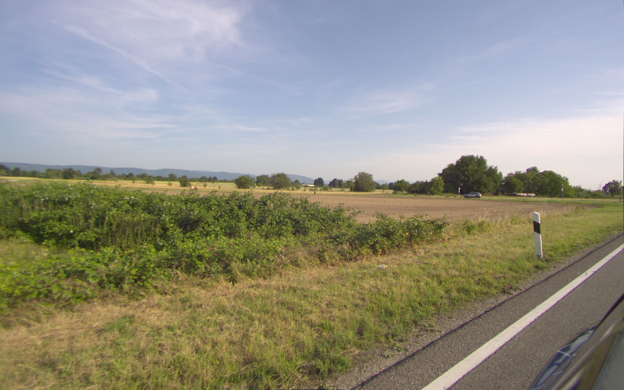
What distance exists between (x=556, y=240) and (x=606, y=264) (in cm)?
371

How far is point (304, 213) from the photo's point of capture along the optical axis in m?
13.5

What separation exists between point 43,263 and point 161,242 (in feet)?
10.3

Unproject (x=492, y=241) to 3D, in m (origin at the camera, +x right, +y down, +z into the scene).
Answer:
(5.56, 1.45, 9.73)

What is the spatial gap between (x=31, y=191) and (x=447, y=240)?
1918 centimetres

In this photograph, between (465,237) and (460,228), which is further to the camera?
(460,228)

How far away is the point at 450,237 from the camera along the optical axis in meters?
12.3

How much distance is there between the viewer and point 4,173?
23.3 metres

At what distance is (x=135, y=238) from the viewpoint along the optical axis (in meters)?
10.8

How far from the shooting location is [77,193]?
13.6 m

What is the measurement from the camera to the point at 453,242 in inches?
401

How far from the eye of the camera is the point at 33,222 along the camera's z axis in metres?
12.5

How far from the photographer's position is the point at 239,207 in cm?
1332

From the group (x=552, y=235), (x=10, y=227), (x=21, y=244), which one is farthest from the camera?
(x=10, y=227)

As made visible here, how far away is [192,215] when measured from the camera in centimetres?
1118

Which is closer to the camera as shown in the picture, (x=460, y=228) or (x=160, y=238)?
(x=160, y=238)

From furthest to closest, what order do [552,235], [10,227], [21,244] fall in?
[10,227]
[552,235]
[21,244]

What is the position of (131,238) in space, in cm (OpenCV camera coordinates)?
(-577, 148, 1057)

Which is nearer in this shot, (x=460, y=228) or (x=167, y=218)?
(x=167, y=218)

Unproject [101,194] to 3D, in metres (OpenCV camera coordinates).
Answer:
(-10.17, 0.16, 15.93)

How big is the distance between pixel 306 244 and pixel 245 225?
3.46 meters

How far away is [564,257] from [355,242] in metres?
5.02

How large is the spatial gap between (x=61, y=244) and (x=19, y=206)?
11.7 feet
